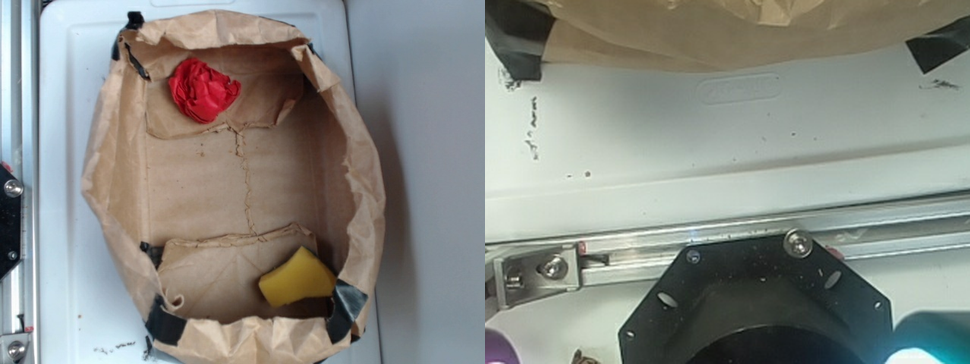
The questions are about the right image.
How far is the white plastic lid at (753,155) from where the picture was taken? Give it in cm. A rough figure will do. 28 centimeters.
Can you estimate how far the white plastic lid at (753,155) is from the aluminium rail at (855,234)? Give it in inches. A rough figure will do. 3 inches.
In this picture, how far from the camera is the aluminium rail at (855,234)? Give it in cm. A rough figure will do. 29 centimeters.
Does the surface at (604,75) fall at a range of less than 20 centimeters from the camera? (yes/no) No.
